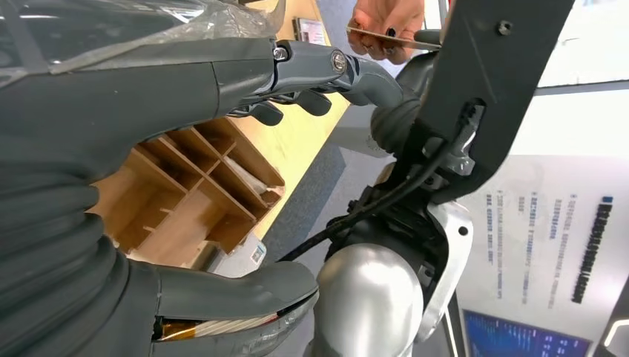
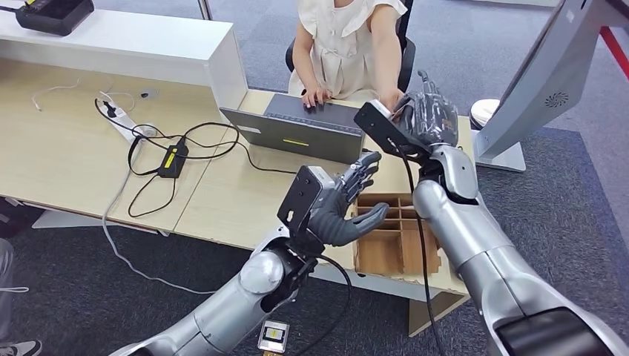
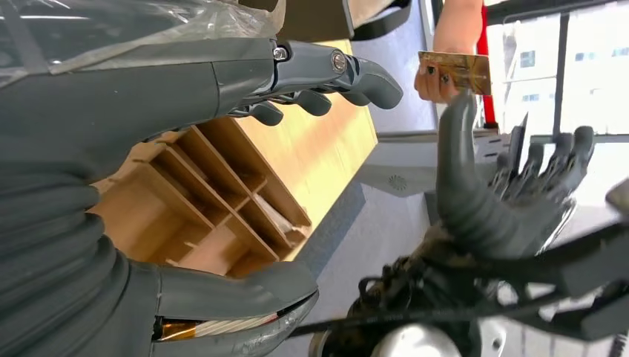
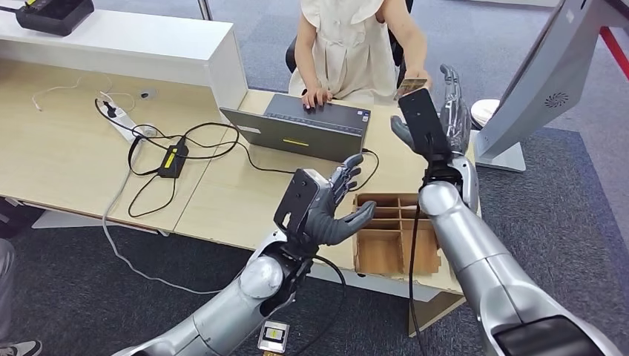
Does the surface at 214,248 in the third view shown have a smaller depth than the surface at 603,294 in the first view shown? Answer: Yes
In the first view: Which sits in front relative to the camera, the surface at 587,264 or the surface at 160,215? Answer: The surface at 160,215
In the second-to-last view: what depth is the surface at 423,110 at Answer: Around 7.8 feet
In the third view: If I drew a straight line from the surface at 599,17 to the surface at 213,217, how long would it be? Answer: Around 9.7 feet
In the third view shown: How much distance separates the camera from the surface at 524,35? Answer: Around 8.1 feet
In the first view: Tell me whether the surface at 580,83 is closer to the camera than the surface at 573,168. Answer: No
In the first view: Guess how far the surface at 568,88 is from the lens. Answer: Around 8.1 feet
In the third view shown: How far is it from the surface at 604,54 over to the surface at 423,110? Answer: Around 4.2 feet
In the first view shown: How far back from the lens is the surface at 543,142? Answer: Around 7.1 feet
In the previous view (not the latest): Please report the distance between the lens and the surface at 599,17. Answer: Around 7.1 feet
